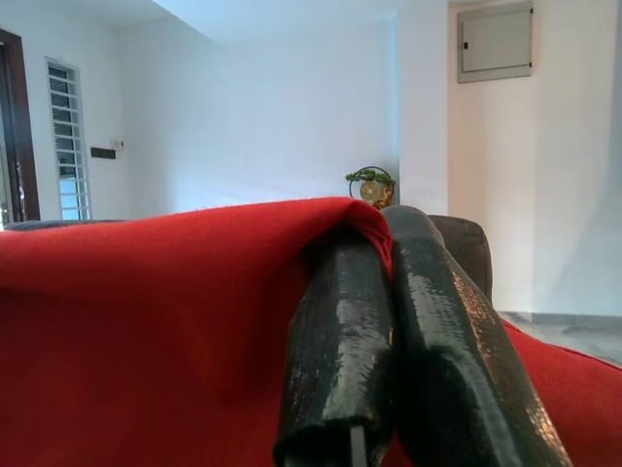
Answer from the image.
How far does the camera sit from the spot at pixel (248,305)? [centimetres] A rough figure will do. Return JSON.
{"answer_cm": 7}
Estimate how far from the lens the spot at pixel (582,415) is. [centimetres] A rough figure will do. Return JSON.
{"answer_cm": 8}
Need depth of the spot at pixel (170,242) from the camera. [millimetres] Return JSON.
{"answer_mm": 73}
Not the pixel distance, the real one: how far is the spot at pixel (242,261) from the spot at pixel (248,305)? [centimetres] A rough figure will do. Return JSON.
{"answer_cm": 1}
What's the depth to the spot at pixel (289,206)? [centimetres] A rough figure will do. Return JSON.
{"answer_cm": 7}
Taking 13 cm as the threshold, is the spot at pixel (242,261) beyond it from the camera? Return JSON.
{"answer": false}
